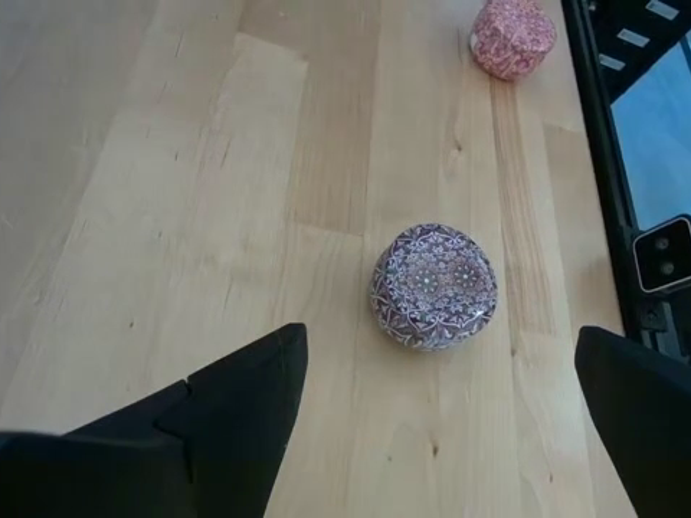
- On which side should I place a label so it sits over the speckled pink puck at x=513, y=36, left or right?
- right
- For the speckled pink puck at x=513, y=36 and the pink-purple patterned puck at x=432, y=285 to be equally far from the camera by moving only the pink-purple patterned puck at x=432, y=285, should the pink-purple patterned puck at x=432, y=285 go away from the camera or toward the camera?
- away from the camera
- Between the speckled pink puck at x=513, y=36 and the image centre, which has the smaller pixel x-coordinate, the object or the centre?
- the centre
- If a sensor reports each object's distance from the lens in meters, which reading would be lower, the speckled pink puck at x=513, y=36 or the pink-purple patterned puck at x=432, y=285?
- the pink-purple patterned puck
